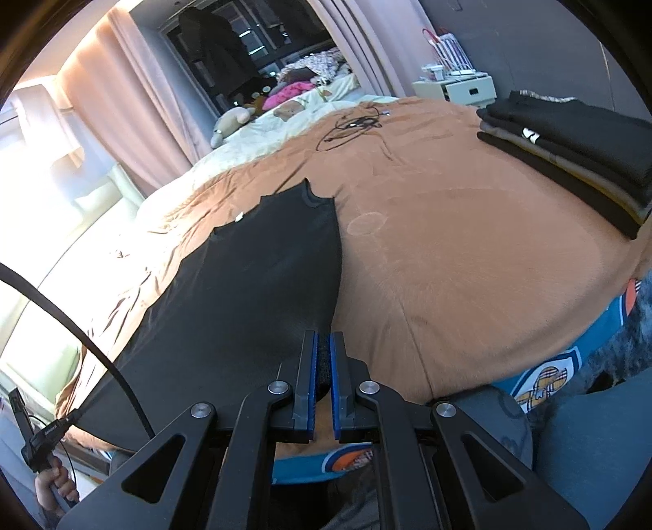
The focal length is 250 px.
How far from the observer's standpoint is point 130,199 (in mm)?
1066

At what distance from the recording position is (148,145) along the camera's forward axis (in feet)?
3.38

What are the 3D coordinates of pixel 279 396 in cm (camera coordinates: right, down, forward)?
(-1.5, 4.0, 7.5)

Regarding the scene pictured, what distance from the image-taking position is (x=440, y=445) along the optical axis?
55 mm

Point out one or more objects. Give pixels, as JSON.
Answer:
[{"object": "white nightstand", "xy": [457, 87]}, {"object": "tangled black cable", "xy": [351, 126]}]

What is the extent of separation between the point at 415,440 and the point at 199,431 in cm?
6.0

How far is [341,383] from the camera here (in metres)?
0.08

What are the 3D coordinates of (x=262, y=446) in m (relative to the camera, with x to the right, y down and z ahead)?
(-0.016, 0.045, 0.055)

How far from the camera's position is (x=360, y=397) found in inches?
2.99

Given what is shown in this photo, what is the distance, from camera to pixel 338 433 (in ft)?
0.22

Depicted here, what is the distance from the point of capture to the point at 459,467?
0.04 metres

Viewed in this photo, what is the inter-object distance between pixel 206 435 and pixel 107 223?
4.688 feet

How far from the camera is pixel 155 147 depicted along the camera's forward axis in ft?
3.44

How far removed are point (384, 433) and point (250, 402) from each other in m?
0.04
